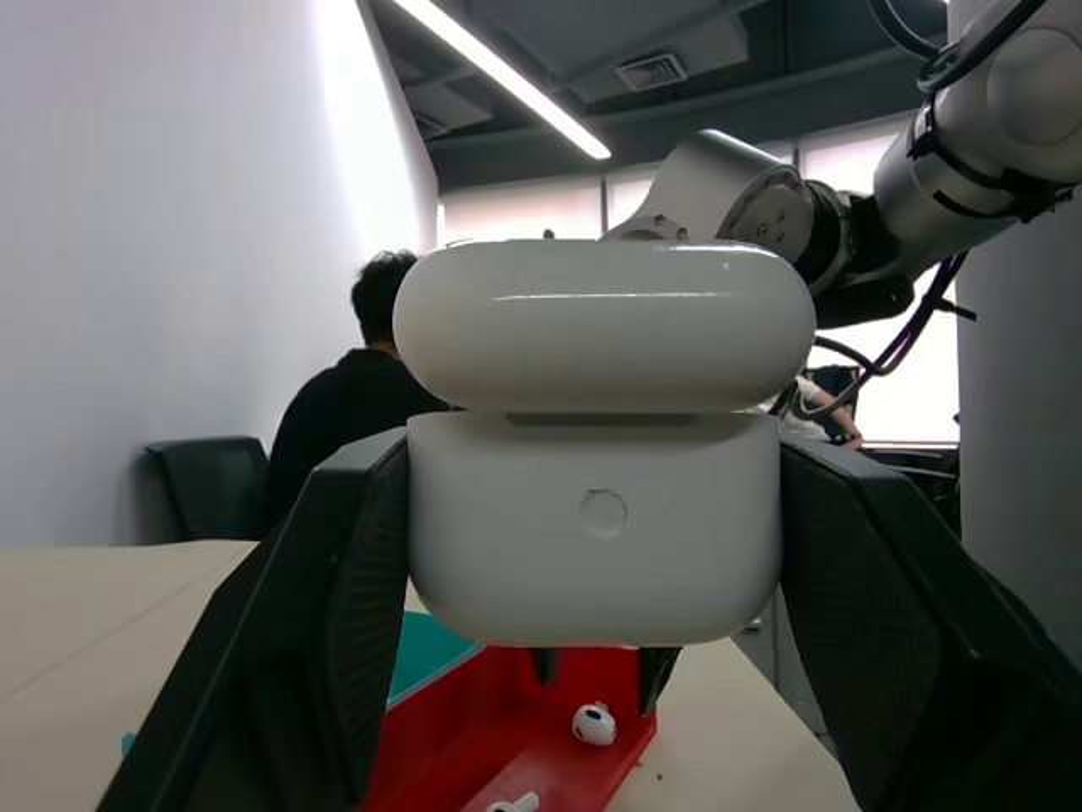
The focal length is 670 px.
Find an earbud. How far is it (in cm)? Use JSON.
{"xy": [595, 726], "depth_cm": 29.8}
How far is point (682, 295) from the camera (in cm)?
7.7
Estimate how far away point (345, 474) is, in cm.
7.9
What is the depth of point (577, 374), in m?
0.079
